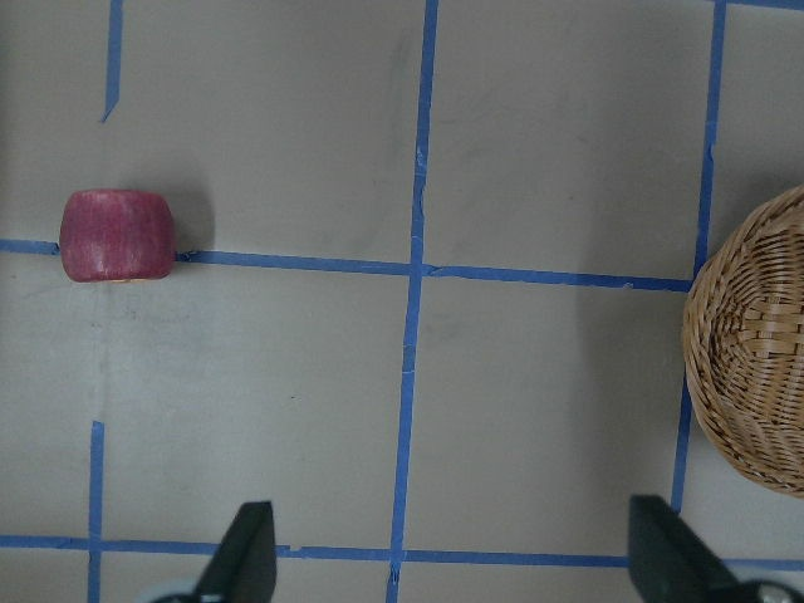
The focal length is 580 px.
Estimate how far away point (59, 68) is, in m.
0.449
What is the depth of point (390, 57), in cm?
46.2
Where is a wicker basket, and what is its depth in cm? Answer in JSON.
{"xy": [744, 310], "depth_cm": 47.6}
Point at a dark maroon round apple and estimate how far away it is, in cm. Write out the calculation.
Pixel: (118, 238)
Edges: (115, 190), (118, 280)
Apparent size = sqrt((118 - 115)^2 + (280 - 190)^2) = 90 px
Real size: about 6.3 cm
Depth = focal length * real size / apparent size = 580 * 6.3 / 90 = 40.6 cm
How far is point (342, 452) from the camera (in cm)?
48.0
